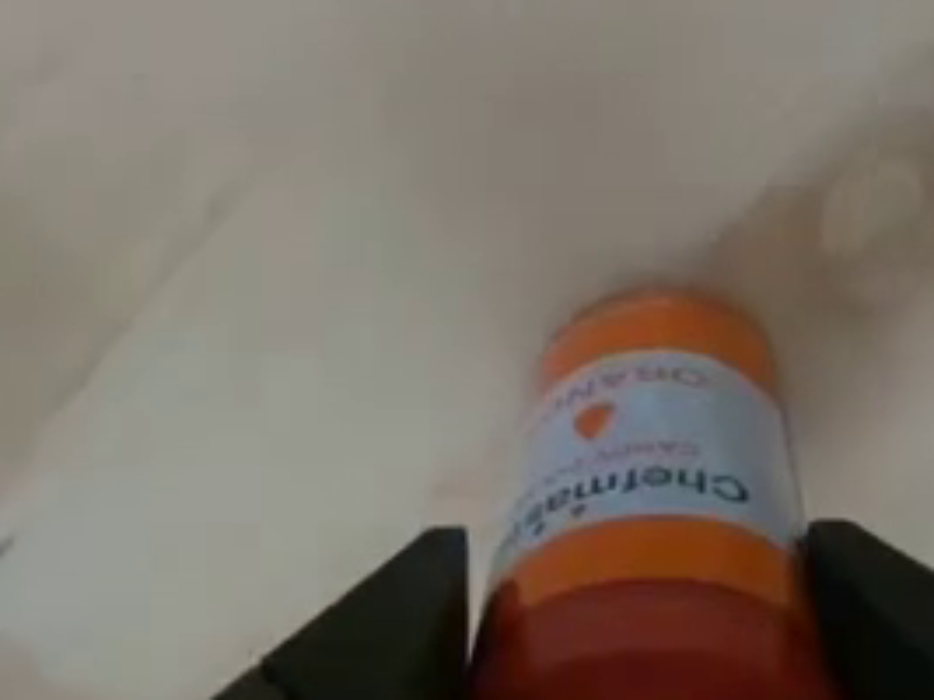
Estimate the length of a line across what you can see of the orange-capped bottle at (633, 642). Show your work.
Physical span ~ 2.7 cm
Edges: (477, 642), (816, 642)
Span in the image = 816 - 477 = 339 px
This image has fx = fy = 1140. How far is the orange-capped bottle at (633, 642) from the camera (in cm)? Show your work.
Depth = focal length * physical span / span in the image = 1140 * 2.7 / 339 = 9.1 cm
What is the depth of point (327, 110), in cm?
14.7
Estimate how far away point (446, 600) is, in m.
0.087
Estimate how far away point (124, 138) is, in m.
0.152
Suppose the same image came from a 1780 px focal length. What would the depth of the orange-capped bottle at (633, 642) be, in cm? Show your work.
Depth = focal length * physical span / span in the image = 1780 * 2.7 / 339 = 14.2 cm
